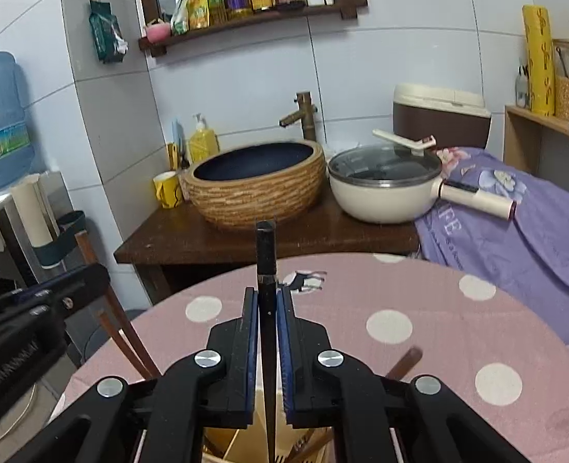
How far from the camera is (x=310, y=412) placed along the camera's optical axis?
66mm

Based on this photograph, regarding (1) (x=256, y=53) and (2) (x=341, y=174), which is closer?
(2) (x=341, y=174)

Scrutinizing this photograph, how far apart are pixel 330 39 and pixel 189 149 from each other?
1.993 feet

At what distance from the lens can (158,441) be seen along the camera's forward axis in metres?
0.048

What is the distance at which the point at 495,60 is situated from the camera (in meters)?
0.818

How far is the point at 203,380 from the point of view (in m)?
0.070

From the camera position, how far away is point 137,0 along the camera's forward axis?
0.839m

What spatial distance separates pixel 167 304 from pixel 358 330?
14.18 inches

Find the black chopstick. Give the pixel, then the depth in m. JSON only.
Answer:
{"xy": [266, 253], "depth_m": 0.113}

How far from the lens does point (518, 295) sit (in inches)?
20.51

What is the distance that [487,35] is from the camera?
0.779 m

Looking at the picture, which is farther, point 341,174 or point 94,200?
point 94,200

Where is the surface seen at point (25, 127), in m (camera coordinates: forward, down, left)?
(0.662, -0.295, 0.755)

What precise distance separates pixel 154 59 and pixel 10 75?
54.4 cm

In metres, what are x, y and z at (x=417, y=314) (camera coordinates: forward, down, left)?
(0.462, 0.134, -0.212)

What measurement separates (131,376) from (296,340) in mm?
457

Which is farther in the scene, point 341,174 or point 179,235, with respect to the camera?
point 179,235

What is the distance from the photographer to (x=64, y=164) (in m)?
0.757
